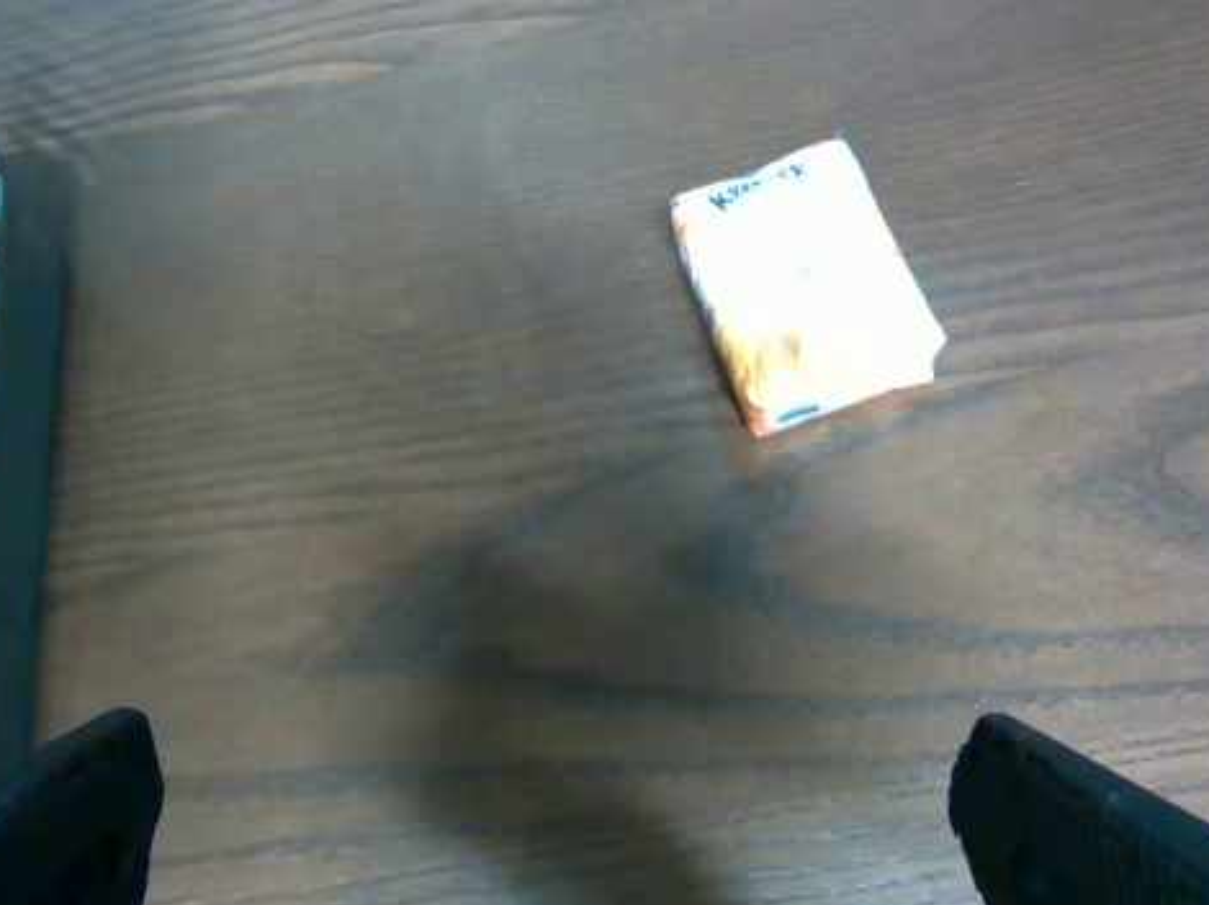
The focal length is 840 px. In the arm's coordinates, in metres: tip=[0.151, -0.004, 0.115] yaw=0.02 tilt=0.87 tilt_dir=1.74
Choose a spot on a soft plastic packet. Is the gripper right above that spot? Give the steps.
Soft plastic packet: pixel (832, 338)
Going straight down, the gripper lands at: (626, 792)
Gap right in the image ≈ 0.059 m
Gap up in the image ≈ 0.114 m
Image right, in the arm's axes = (cos(yaw), sin(yaw)) = (cos(0.02), sin(0.02)) = (1.000, 0.020)
Image up, in the arm's axes = (-sin(yaw), cos(yaw)) = (-0.020, 1.000)
Move = gap right · image right + gap up · image up = 0.059 · (1.000, 0.020) + 0.114 · (-0.020, 1.000) = (0.057, 0.115) m
Goal = tip + move = (0.151, -0.004) + (0.057, 0.115) = (0.208, 0.111) m
Length of the move = √(0.057² + 0.115²) = 0.128 m
Lined up (within 0.02 m)? 0.128 ≥ 0.02, so no
